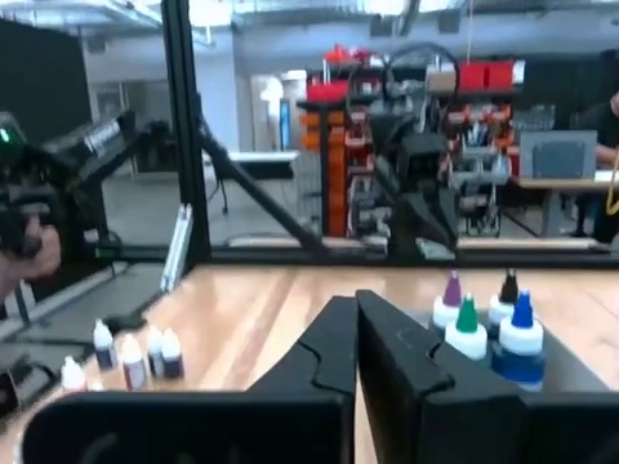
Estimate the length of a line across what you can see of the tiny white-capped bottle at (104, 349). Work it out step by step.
Physical size ≈ 5.2 cm
Opposite edges: (100, 319), (108, 369)
Apparent size = √((108 - 100)² + (369 - 319)²) = 51 px
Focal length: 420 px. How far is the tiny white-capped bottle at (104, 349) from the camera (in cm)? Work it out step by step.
Distance = focal length × physical size / apparent size = 420 × 5.2 / 51 = 42.8 cm
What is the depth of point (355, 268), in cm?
70.4
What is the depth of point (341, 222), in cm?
263.6
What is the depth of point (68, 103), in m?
2.673
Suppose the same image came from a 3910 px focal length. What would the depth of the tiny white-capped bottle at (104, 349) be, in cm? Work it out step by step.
Distance = focal length × physical size / apparent size = 3910 × 5.2 / 51 = 398.7 cm
